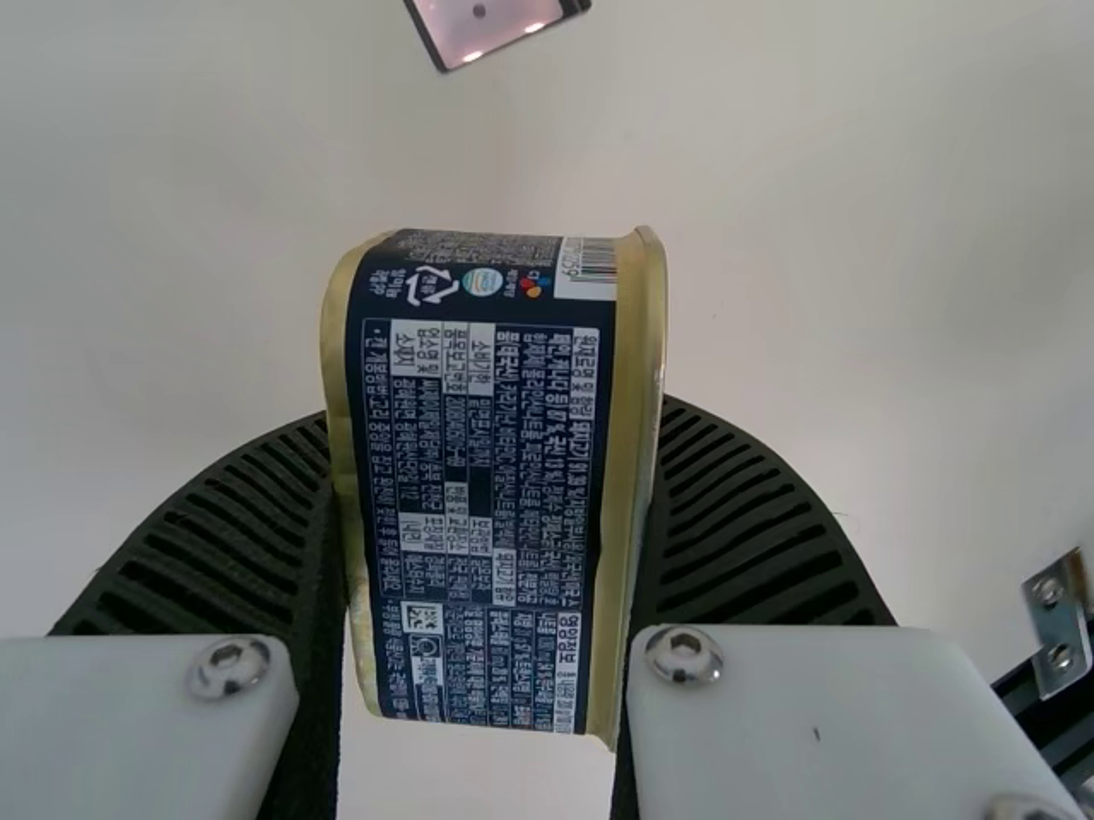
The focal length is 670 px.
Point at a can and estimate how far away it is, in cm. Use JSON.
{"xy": [496, 359], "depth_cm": 9.3}
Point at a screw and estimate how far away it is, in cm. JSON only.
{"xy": [229, 667], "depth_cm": 6.6}
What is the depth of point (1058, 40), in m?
0.275
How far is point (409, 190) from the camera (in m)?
0.221
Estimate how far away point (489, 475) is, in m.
0.099
